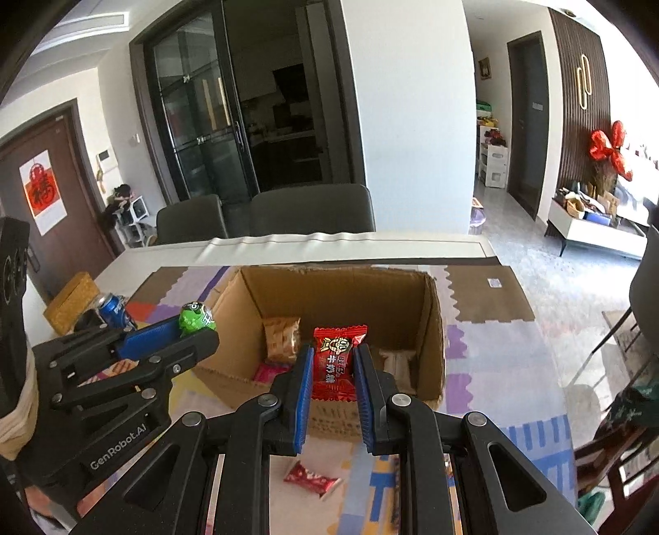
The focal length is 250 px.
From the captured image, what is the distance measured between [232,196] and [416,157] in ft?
4.138

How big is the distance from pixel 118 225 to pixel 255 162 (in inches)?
55.98

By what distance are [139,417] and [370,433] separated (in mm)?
81

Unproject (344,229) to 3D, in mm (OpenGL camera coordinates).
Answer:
(30, 147, -673)

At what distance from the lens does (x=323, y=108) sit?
122.9 cm

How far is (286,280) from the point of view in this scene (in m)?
0.300

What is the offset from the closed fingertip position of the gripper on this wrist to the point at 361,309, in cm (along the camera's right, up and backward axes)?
(3.3, 0.5, -17.4)

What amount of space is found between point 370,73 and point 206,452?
134.5 centimetres

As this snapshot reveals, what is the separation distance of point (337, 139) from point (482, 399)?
4.821 ft

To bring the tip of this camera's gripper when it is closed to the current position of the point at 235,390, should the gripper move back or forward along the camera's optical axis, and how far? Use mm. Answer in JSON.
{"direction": "forward", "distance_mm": 77}

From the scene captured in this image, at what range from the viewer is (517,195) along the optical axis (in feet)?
8.082

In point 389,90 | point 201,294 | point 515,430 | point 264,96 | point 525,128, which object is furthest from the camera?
point 264,96

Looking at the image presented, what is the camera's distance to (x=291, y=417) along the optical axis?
0.070 m

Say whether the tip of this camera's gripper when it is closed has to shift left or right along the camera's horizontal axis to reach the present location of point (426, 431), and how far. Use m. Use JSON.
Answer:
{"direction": "right", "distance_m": 0.025}

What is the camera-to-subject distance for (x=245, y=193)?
1607mm

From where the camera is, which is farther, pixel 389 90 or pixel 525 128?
pixel 525 128

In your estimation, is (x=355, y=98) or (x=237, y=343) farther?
(x=355, y=98)

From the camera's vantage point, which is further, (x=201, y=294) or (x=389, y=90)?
(x=389, y=90)

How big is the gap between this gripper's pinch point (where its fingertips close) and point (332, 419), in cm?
10.6

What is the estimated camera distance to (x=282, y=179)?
3.277 m

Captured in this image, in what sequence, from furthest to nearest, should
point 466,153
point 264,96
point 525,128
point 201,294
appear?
point 264,96 > point 525,128 > point 466,153 > point 201,294

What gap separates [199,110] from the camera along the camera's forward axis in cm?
123.3

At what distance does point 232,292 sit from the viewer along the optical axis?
29.1cm

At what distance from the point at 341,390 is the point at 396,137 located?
4.178ft

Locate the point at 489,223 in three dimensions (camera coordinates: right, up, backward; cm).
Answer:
(148.3, 57.2, -203.0)

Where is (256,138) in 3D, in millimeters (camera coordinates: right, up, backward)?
(-1075, 2050, -3040)

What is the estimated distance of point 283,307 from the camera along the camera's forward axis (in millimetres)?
333
